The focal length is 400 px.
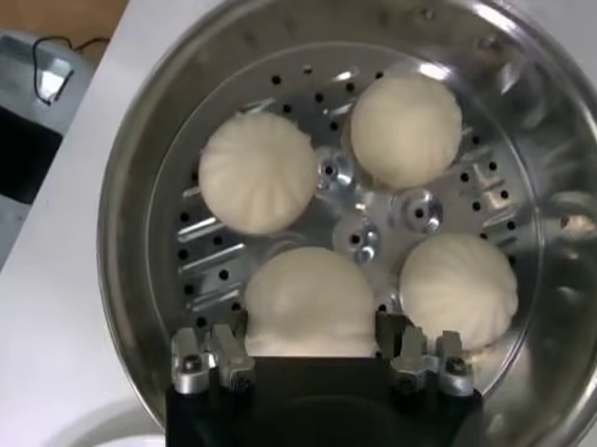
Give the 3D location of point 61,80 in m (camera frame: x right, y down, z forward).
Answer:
(-0.549, -0.330, 0.906)

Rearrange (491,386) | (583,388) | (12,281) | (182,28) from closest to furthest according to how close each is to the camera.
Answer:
(583,388), (491,386), (12,281), (182,28)

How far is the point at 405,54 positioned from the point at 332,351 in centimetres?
21.2

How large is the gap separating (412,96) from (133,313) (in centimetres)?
20.3

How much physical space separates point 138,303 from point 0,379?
0.915 feet

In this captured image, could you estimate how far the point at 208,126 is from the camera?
0.892ft

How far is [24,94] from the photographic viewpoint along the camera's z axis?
904 mm

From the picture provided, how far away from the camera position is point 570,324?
0.769ft

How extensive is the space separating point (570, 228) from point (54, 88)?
1036 mm

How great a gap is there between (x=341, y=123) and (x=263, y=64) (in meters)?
0.068

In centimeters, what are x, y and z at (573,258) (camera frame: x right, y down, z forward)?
(16.7, 2.1, 24.3)

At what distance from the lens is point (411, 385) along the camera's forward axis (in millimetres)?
148

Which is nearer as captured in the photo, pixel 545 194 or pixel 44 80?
pixel 545 194

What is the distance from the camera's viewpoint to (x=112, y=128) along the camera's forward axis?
0.411 metres

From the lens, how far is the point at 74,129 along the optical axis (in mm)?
407

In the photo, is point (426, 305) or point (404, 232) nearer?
point (426, 305)

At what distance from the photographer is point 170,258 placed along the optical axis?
0.258m

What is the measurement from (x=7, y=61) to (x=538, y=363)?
115.3cm

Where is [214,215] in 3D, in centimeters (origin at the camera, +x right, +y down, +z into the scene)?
(-5.6, -0.5, 26.5)

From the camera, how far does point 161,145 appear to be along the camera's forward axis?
241mm

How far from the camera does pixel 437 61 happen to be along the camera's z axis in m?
0.286

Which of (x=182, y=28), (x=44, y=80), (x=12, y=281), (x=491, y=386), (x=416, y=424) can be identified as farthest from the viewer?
(x=44, y=80)

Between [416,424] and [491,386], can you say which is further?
[491,386]
